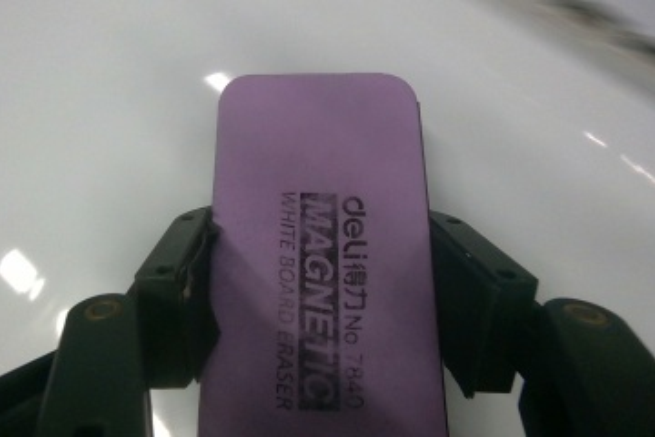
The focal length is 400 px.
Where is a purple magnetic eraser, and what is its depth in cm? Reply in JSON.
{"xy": [322, 368], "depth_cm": 7.8}
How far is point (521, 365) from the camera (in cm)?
6.9
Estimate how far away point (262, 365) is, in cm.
7.9
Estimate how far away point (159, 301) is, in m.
0.07
